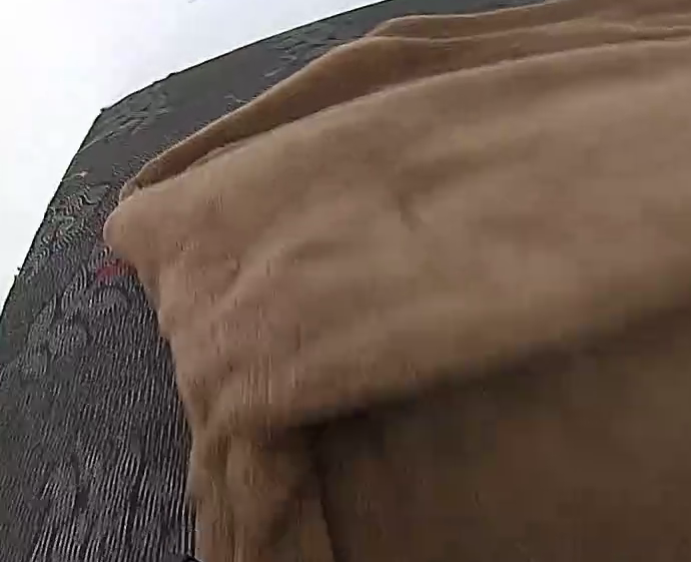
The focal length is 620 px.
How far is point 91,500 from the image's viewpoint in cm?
20.9

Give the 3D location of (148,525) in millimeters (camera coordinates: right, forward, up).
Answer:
(-71, 192, -80)

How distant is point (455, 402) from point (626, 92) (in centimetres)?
15.8

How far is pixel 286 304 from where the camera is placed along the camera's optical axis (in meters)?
0.19

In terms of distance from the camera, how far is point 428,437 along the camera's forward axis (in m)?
0.16

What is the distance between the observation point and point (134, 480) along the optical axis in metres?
0.21

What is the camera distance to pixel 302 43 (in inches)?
18.94

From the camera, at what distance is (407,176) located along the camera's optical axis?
22.5 centimetres

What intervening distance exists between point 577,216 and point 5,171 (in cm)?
60.8

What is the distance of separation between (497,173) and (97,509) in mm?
190

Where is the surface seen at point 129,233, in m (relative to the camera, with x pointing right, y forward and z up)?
(-0.100, 0.271, 0.024)

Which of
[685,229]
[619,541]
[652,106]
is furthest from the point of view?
[652,106]

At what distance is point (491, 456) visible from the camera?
15.3 cm

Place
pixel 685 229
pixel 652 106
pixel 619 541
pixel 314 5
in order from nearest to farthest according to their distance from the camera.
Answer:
pixel 619 541, pixel 685 229, pixel 652 106, pixel 314 5

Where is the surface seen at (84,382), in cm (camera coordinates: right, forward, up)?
(-12.0, 26.0, -4.1)

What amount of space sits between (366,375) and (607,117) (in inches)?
5.57

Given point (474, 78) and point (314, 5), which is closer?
point (474, 78)

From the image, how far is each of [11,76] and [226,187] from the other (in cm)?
43.1

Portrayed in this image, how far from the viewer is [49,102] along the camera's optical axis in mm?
549

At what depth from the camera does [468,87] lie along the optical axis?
0.847ft

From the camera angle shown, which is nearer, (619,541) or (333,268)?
(619,541)

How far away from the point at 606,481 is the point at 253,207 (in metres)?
0.16
